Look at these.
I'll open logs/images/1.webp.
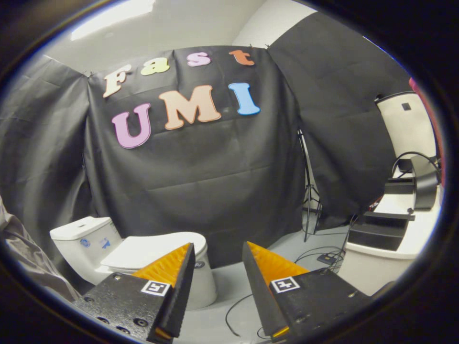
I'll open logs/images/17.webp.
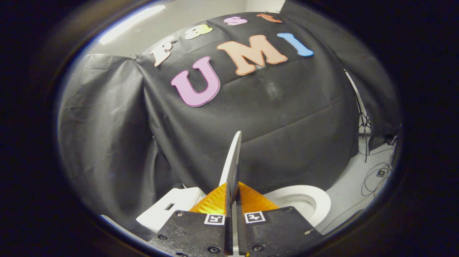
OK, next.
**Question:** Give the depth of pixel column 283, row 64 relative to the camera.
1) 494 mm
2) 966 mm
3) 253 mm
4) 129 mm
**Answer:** 1

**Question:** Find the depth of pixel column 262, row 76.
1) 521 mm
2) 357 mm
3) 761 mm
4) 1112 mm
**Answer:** 1

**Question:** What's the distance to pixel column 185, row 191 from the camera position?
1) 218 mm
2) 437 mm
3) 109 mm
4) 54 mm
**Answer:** 2

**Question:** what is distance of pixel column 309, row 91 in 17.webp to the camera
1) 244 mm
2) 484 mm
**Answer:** 2

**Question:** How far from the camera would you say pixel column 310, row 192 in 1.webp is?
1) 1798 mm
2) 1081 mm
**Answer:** 2

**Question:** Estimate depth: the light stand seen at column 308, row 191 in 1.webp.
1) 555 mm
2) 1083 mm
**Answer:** 2

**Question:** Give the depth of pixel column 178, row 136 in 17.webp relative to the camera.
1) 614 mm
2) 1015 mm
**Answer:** 1

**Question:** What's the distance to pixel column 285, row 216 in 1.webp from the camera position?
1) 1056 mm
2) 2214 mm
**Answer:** 1

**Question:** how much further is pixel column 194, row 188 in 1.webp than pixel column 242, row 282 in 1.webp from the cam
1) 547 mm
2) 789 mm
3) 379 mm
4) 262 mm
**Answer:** 4

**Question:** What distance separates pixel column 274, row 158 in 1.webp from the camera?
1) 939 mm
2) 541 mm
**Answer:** 1

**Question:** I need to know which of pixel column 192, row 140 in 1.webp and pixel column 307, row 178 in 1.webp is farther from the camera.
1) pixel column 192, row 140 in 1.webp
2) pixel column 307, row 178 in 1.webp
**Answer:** 2

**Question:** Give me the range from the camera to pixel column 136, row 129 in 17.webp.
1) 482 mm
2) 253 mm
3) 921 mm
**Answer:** 1

